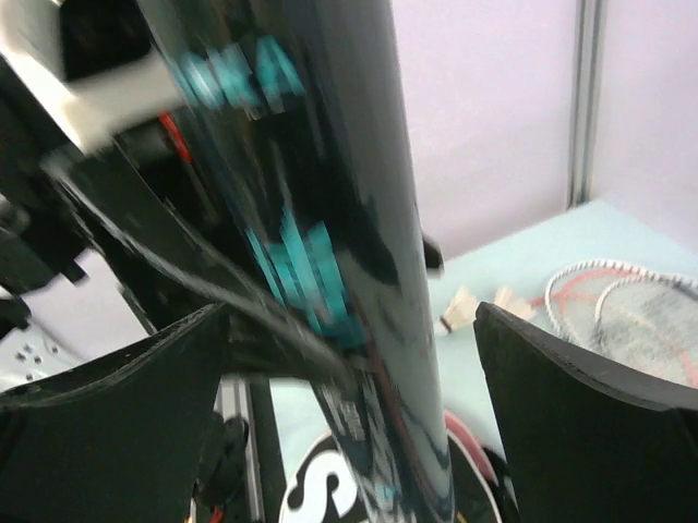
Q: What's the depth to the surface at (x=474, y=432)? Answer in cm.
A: 52.8 cm
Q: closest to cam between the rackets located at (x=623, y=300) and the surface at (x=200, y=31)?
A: the surface at (x=200, y=31)
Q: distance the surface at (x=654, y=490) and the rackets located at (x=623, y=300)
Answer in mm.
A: 646 mm
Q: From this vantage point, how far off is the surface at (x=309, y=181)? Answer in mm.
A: 109 mm
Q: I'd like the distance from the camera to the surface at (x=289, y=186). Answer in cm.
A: 10.9 cm
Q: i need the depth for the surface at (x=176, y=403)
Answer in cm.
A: 10.0 cm
